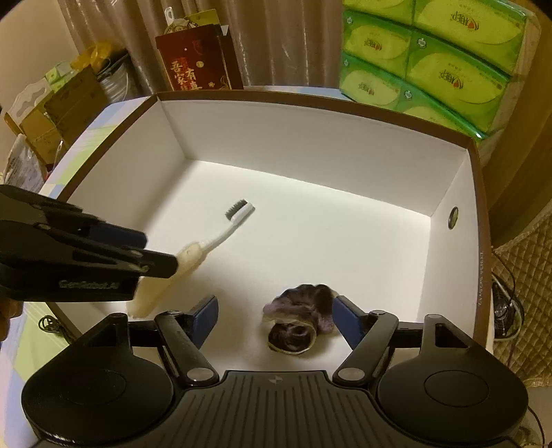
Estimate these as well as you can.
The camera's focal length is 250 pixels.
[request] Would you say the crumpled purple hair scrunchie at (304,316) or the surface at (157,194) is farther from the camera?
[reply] It's the surface at (157,194).
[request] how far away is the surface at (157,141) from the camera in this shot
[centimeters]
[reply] Roughly 30.5 centimeters.
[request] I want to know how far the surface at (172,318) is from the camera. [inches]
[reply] 3.5 inches from the camera.
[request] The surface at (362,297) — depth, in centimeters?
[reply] Roughly 24.3 centimeters from the viewpoint.
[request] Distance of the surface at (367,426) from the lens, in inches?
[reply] 1.5 inches from the camera.
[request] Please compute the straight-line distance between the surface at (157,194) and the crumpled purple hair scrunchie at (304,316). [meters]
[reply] They're about 0.258 meters apart.
